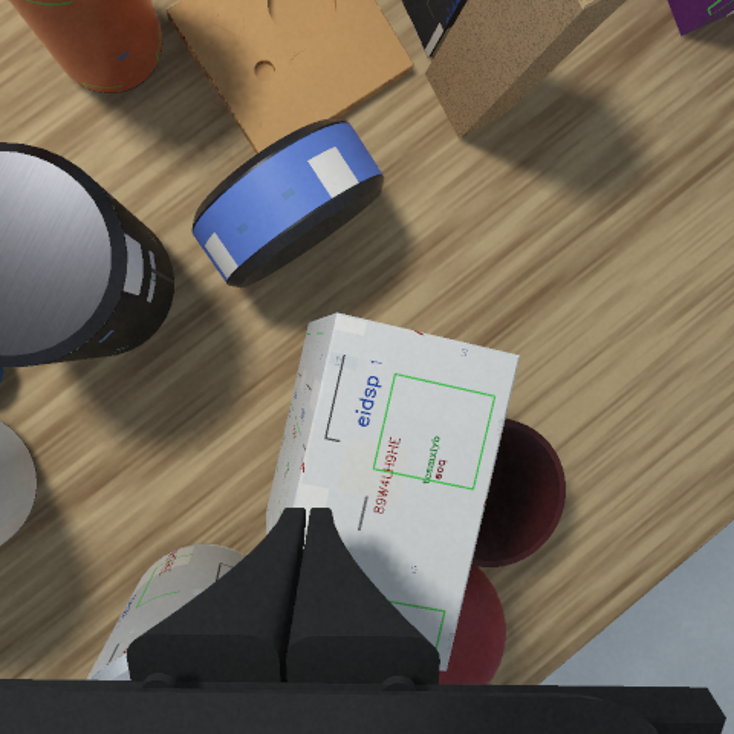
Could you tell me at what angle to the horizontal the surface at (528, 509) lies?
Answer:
88°
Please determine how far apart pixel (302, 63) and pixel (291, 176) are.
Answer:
0.108 metres
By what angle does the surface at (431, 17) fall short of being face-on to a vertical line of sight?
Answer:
90°
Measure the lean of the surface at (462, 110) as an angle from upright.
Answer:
0°
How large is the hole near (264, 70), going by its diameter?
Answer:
0.010 metres
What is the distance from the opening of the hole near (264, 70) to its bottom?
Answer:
0.004 metres
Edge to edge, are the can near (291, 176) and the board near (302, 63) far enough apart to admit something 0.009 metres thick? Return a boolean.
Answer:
true
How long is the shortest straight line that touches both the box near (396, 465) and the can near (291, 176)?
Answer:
0.031 metres
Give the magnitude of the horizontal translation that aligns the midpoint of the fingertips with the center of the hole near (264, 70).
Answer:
0.175 metres
